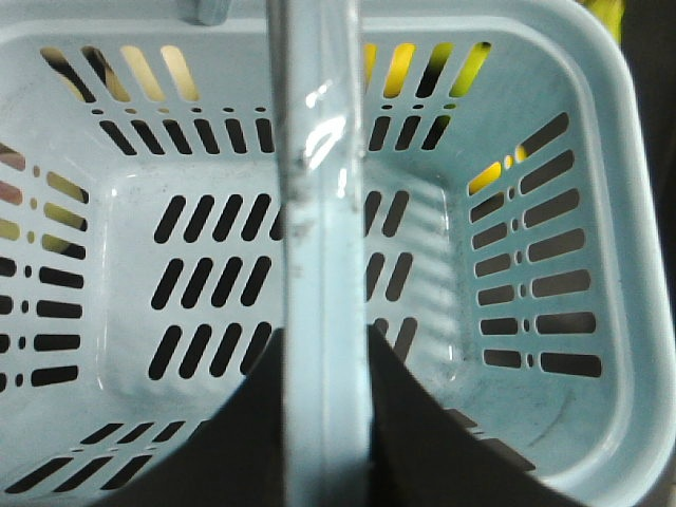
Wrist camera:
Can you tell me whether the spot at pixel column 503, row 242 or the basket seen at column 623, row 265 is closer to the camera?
The basket seen at column 623, row 265.
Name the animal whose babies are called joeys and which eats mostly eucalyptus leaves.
It is the koala.
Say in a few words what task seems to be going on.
Possibly grasping or moving a basket by its handle.
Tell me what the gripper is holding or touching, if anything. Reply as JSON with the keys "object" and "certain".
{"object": "pale blue bar, possibly the basket's handle", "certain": false}
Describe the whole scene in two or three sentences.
The camera looks down into an empty, pale blue plastic basket with rows of slanted slots in its base and sides. A blurry, pale blue vertical bar crosses the middle of the view, very close to the camera, with dark shapes on either side of its lower end. Bits of yellow show through some of the slots, and the area to the right of the basket is dark.
